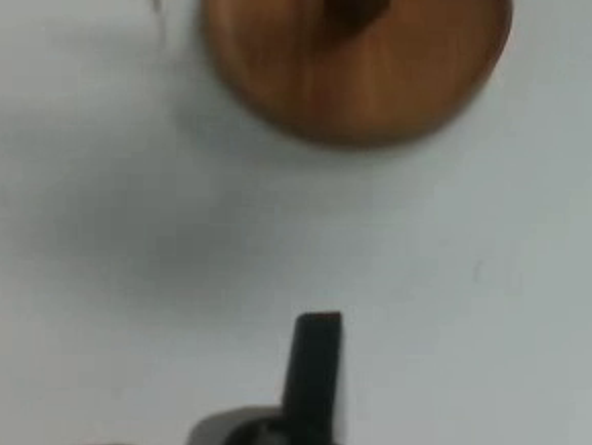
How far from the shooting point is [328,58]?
58.0cm

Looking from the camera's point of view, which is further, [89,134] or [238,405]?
[89,134]

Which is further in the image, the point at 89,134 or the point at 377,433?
the point at 89,134

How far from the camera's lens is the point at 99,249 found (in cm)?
55.5

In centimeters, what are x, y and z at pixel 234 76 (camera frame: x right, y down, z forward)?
(-2.9, -6.7, 57.4)

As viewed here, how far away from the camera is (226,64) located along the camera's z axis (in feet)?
1.888

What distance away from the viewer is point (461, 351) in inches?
20.56

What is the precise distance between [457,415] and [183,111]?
0.194m

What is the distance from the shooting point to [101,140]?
0.582 meters

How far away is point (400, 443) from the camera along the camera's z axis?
505mm

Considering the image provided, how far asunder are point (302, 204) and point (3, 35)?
0.174 m

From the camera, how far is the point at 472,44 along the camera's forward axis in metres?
0.579

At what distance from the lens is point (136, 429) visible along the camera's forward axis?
1.686 feet

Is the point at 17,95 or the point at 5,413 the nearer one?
the point at 5,413

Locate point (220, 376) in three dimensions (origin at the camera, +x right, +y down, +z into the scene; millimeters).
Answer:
(-31, 63, 524)

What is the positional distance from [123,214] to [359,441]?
149mm

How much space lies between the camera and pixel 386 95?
0.570 m

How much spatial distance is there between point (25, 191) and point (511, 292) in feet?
0.725

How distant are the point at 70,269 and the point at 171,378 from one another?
0.069 m

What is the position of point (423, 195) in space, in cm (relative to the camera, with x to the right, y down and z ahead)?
(5.7, -1.2, 55.9)

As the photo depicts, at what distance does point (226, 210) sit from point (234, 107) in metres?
0.055
